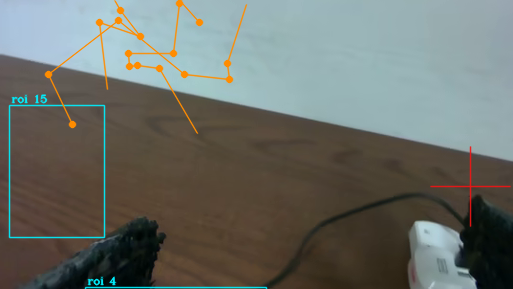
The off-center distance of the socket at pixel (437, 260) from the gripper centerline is 0.143 meters to the right.
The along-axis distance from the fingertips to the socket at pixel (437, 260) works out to 0.160 meters.
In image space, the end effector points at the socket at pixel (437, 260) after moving down.
